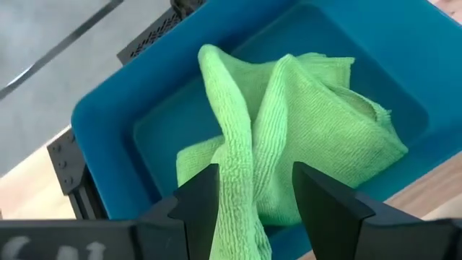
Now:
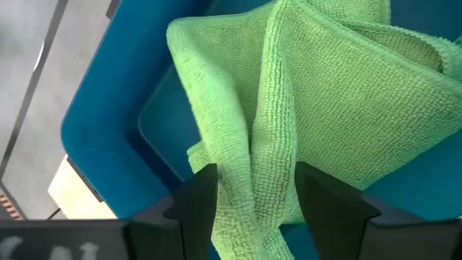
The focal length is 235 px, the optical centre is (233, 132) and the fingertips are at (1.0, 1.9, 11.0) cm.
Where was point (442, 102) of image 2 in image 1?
[376, 140]
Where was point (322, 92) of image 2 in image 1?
[300, 122]
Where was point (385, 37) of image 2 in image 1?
[344, 96]
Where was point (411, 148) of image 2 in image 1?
[355, 172]
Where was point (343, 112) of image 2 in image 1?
[312, 138]
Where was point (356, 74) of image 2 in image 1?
[325, 114]
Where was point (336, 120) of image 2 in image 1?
[307, 143]
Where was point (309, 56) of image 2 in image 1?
[295, 97]
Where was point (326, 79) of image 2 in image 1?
[304, 114]
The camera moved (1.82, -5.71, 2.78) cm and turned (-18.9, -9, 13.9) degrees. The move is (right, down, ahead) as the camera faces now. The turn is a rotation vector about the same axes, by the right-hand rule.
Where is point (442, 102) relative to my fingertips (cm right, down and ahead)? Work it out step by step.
Match in image 1: (376, 140)
Lens distortion: small
With the camera's turn undone = (376, 140) rotated by (18.9, 9, -13.9) degrees = (433, 9)
Shift in y = 9 - 102 = -93 px
Pixels from centre = 9 - 132 = -123 px
Depth = (focal length * move down - pixels from centre * move ahead) / shift = (235 * (-5.71) - (-123) * 2.78) / (-93) = (-1341.85 - (-341.94)) / (-93) = -999.91 / (-93) = 10.8 cm
Right of the camera ≈ 9.8 cm
Down from the camera ≈ -1.4 cm
From the fingertips = (right, down, depth) - fingertips = (9.8, -1.4, 10.8) - (1.0, 1.9, 11.0) = (8.8, -3.3, -0.2) cm
Between the fingers? no
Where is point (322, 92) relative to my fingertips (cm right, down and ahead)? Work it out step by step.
Match in image 1: (300, 122)
Lens distortion: small
With the camera's turn undone = (300, 122) rotated by (18.9, 9, -13.9) degrees = (335, 14)
Shift in y = 14 - 92 = -78 px
Pixels from centre = 14 - 132 = -118 px
Depth = (focal length * move down - pixels from centre * move ahead) / shift = (235 * (-5.71) - (-118) * 2.78) / (-78) = (-1341.85 - (-328.04)) / (-78) = -1013.81 / (-78) = 13.0 cm
Right of the camera = (x - centre x) * depth / focal length = (322 - 233) * 13.0 / 235 = 4.9 cm
Down from the camera = (y - centre y) * depth / focal length = (92 - 132) * 13.0 / 235 = -2.2 cm
From the fingertips = (right, down, depth) - fingertips = (4.9, -2.2, 13.0) - (1.0, 1.9, 11.0) = (3.9, -4.1, 2.0) cm
Between the fingers? no
